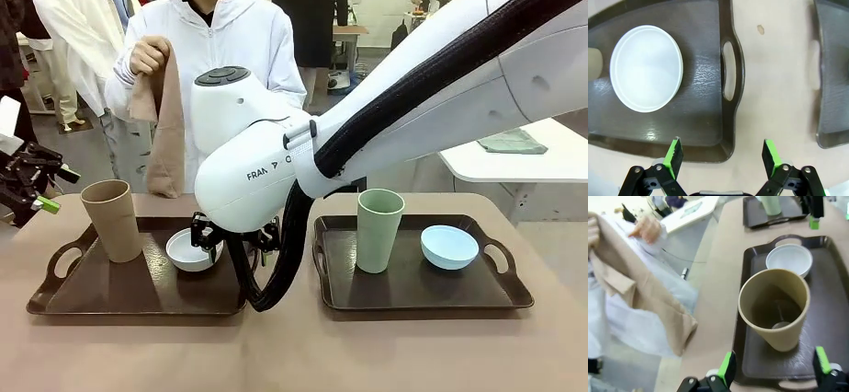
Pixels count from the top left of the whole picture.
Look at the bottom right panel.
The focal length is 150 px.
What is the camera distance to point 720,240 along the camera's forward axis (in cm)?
57.5

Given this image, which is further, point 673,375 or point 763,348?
point 673,375

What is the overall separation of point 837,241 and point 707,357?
511 mm

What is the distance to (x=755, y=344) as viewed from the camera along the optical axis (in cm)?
29.2

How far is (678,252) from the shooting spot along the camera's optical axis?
268.3 centimetres

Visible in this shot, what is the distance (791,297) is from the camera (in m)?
0.218

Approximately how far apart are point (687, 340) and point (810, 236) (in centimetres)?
49.4

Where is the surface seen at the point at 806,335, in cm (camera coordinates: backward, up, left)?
(-25.3, -7.9, -17.8)

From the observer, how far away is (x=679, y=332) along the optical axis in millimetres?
350

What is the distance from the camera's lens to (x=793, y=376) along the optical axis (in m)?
0.221

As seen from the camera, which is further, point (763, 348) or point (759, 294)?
point (763, 348)

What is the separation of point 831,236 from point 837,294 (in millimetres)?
233

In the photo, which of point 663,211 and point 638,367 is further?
point 663,211

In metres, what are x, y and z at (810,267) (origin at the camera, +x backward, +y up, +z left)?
(-0.276, 0.064, -0.201)

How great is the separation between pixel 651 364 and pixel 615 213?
4.596 metres

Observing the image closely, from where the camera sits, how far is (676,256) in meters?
2.617

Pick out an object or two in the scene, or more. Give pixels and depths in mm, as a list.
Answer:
- tan cup (773, 308): 255 mm

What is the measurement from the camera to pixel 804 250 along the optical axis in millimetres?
303
